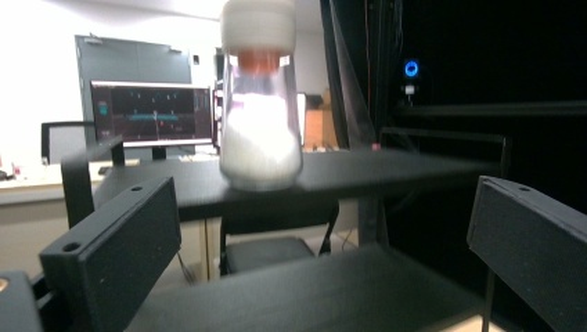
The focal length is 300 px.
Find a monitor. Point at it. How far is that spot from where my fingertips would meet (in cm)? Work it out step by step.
Where the fingertips would meet: pixel (319, 186), depth ≈ 11.4 cm
Monitor: pixel (158, 114), depth ≈ 166.6 cm
Forward = object depth - fingertip depth = 166.6 - 11.4 = 155.2 cm
Right of the fingertips ≈ -75.8 cm
Down from the fingertips ≈ -29.9 cm
Distance = sqrt(forward^2 + right^2 + down^2) = sqrt(155.2^2 + (-75.8)^2 + (-29.9)^2) = 175.3 cm
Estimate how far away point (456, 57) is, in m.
1.318
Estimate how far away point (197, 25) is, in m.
3.214
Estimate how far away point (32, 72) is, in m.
2.693
